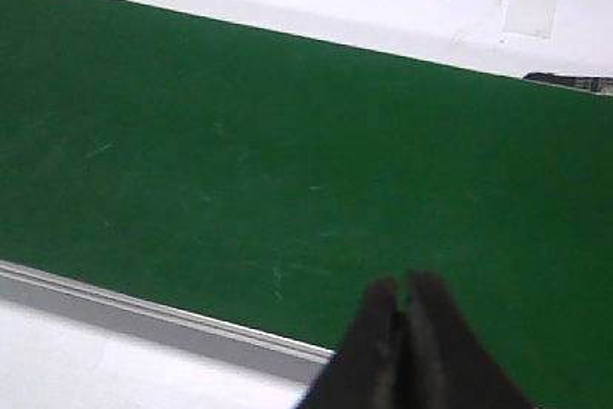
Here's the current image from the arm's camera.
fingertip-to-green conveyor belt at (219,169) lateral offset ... 0.085 metres left.
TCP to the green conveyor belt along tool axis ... 0.206 metres.
